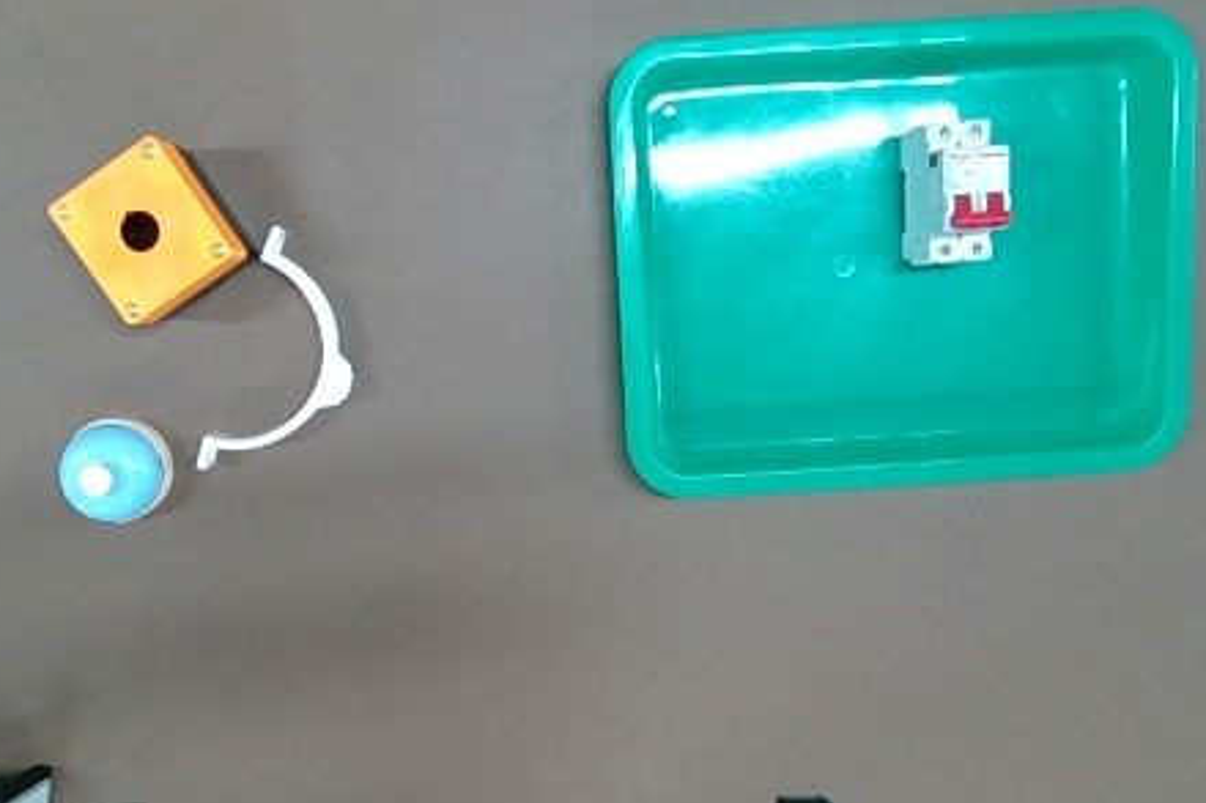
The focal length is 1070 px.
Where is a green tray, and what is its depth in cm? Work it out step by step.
Location: (796, 360)
Edges: (619, 271), (1193, 235)
Apparent size = sqrt((1193 - 619)^2 + (271 - 235)^2) = 575 px
Physical size ≈ 33.1 cm
Depth = focal length * physical size / apparent size = 1070 * 33.1 / 575 = 61.6 cm
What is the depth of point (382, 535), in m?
0.660
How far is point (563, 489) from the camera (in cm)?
65.5
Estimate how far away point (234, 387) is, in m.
0.647
